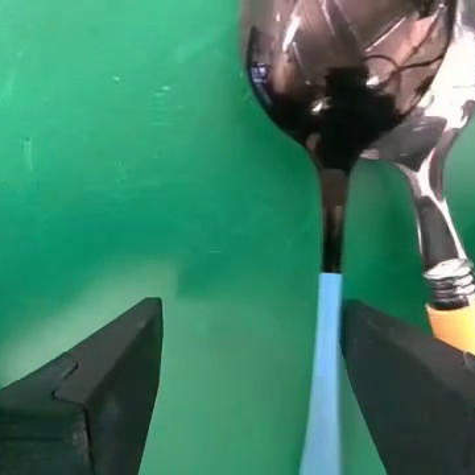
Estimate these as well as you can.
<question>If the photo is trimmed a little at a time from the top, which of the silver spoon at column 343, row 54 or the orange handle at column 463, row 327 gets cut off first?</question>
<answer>the silver spoon</answer>
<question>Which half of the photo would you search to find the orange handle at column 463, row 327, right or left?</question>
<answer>right</answer>
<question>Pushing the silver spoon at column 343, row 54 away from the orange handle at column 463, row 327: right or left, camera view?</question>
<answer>left</answer>
